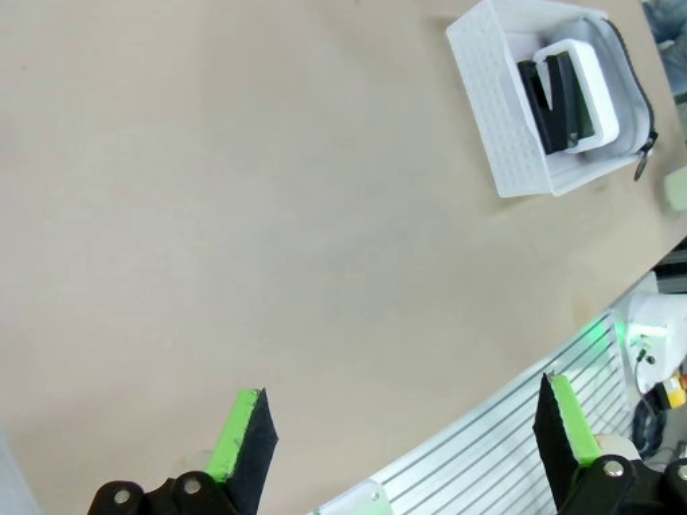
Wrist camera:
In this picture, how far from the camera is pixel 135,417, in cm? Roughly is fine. 30
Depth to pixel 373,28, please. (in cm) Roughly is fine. 43
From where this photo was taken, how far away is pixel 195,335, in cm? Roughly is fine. 32
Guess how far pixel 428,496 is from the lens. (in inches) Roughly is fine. 23
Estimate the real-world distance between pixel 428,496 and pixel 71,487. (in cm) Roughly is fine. 46
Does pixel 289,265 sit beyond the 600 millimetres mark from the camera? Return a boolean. False
